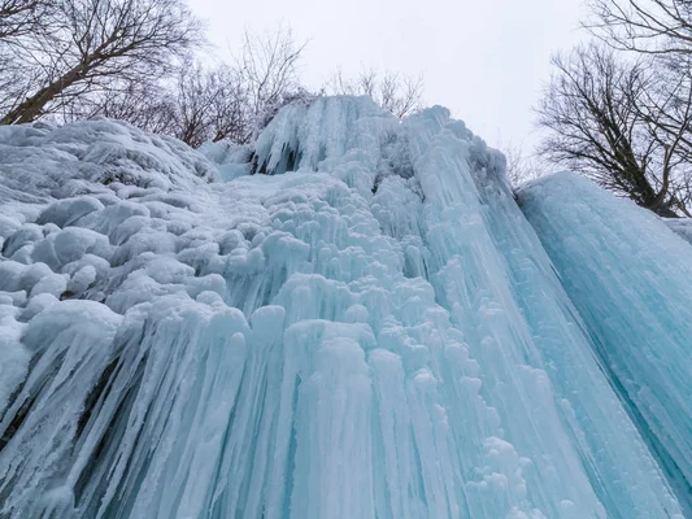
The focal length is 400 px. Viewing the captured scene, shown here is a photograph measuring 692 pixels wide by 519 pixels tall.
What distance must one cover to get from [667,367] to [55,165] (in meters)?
3.54

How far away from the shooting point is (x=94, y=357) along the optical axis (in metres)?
1.47

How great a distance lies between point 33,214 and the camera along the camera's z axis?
2079mm

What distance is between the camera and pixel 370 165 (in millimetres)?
3114

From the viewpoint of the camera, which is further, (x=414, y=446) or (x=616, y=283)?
(x=616, y=283)

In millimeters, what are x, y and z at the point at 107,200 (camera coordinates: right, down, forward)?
(-1365, -339, 2322)

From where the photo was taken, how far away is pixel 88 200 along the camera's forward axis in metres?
2.24

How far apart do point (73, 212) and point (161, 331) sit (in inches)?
42.9

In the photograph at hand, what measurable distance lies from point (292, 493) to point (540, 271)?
187 cm

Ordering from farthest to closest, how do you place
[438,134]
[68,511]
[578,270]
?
[438,134]
[578,270]
[68,511]

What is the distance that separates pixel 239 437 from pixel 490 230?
2.00 meters

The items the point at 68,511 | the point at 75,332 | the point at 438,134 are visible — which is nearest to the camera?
the point at 68,511

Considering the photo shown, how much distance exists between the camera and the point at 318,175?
9.78 ft

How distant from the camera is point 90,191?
2.36 metres

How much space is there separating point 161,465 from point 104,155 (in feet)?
6.98

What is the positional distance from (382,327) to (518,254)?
1.21 m

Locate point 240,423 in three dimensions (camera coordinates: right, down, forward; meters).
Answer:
(-0.37, 0.57, 1.41)

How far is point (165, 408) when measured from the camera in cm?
143

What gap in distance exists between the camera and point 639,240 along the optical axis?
8.02ft

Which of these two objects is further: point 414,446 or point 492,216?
point 492,216

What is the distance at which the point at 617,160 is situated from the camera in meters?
7.23

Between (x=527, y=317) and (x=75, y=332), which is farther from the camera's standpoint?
(x=527, y=317)

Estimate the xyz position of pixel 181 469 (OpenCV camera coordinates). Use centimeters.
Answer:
(-52, 66, 128)
